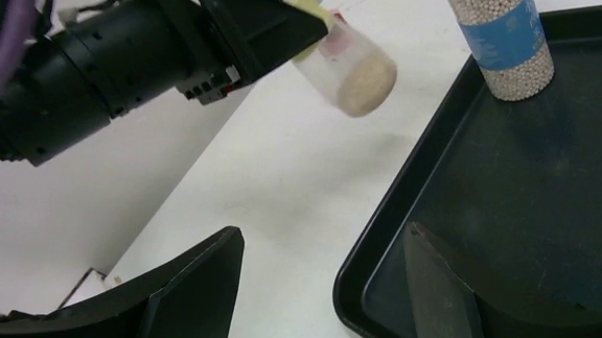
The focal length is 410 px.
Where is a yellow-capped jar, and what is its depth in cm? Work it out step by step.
Position in the image: (353, 74)
Opposite edges: (308, 79), (351, 27)
Apparent size = sqrt((351 - 308)^2 + (79 - 27)^2) = 67 px
Physical size ≈ 5.3 cm
Distance from the camera = focal length * physical size / apparent size = 410 * 5.3 / 67 = 32.4 cm
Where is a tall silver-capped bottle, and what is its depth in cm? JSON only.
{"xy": [496, 15], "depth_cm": 31.4}
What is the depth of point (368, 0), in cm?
69.9
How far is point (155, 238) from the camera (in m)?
0.64
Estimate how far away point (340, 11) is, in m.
0.74
